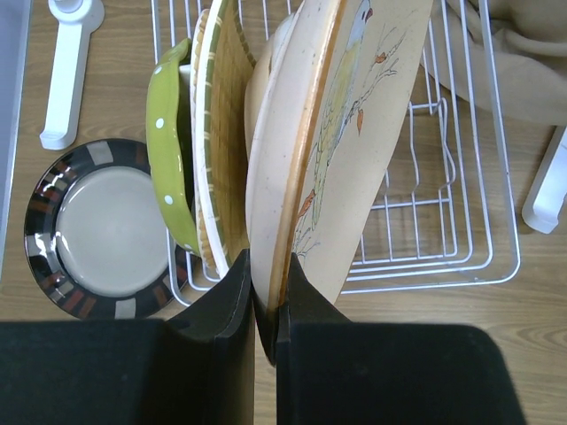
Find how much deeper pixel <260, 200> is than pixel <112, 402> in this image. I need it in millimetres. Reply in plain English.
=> The camera's distance to pixel <260, 200> is greater than its distance to pixel <112, 402> by 61 millimeters.
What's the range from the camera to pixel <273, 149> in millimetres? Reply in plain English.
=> From the lens, pixel <273, 149> is about 85 millimeters away.
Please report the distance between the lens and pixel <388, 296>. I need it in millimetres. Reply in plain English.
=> The distance from the camera to pixel <388, 296> comes out to 413 millimeters.
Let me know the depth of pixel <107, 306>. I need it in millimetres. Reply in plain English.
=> The estimated depth of pixel <107, 306> from the camera is 418 millimeters.
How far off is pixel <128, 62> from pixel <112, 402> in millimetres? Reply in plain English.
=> Taking depth into account, pixel <112, 402> and pixel <128, 62> are 510 millimeters apart.
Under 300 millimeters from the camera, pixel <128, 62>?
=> No.
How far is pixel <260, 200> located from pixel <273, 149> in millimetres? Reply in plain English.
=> The real-world distance between pixel <260, 200> and pixel <273, 149> is approximately 14 millimeters.
